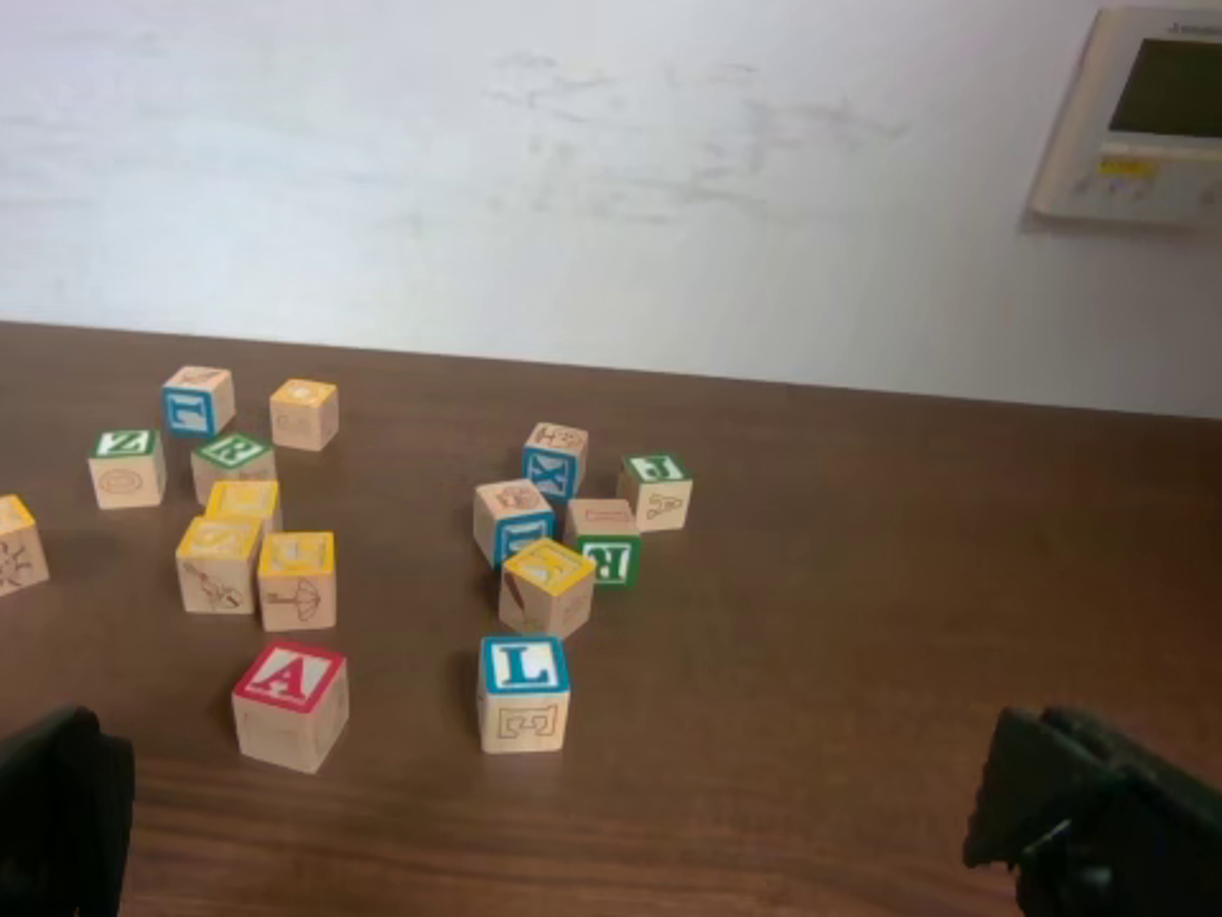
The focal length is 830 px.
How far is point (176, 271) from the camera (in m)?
0.609
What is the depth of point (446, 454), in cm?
49.9
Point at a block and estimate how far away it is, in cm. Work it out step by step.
Location: (294, 704)
Edge pixels: (275, 762), (305, 648)
Span in pixels = sqrt((305 - 275)**2 + (762 - 648)**2) = 118 px
Physical span ~ 4.0 cm
Distance = focal length * physical span / span in pixels = 830 * 4.0 / 118 = 28.1 cm
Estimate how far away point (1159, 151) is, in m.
0.555
